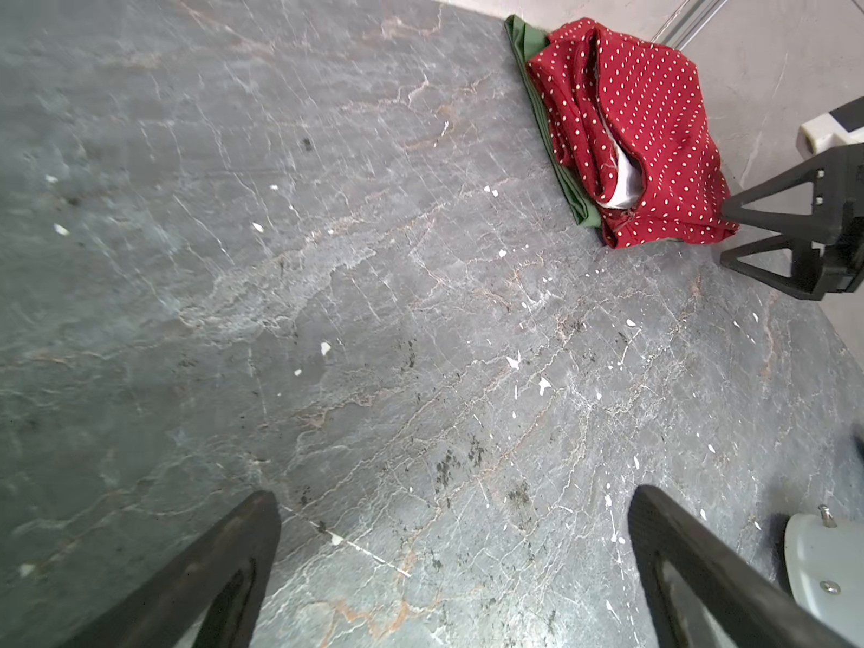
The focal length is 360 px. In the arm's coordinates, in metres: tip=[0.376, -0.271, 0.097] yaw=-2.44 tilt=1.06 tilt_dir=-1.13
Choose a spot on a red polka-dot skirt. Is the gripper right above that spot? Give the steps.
Red polka-dot skirt: at (617, 86)
Going straight down, the gripper lands at: (376, 526)
Gap right in the image ≈ 0.160 m
Gap up in the image ≈ 0.318 m
Image right, in the arm's axes = (cos(yaw), sin(yaw)) = (cos(-2.44), sin(-2.44)) = (-0.764, -0.645)
Image up, in the arm's axes = (-sin(yaw), cos(yaw)) = (0.645, -0.764)
Move = gap right × image right + gap up × image up = 0.160 × (-0.764, -0.645) + 0.318 × (0.645, -0.764) = (0.083, -0.346) m
Goal = tip + move = (0.376, -0.271) + (0.083, -0.346) = (0.459, -0.617) m
Distance to move = √(0.083² + (-0.346)²) = 0.356 m
Lined up (within 0.02 m)? 0.356 ≥ 0.02, so no
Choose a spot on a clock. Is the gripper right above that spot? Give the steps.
Clock: at (855, 581)
Going straight down, the gripper lands at: (376, 526)
Gap right in the image ≈ 0.295 m
Gap up in the image ≈ -0.026 m
Image right, in the arm's axes = (cos(yaw), sin(yaw)) = (cos(-2.44), sin(-2.44)) = (-0.764, -0.645)
Image up, in the arm's axes = (-sin(yaw), cos(yaw)) = (0.645, -0.764)
Move = gap right × image right + gap up × image up = 0.295 × (-0.764, -0.645) + (-0.026) × (0.645, -0.764) = (-0.242, -0.170) m
Goal = tip + move = (0.376, -0.271) + (-0.242, -0.170) = (0.134, -0.441) m
Distance to move = √((-0.242)² + (-0.170)²) = 0.296 m
Lined up (within 0.02 m)? 0.296 ≥ 0.02, so no
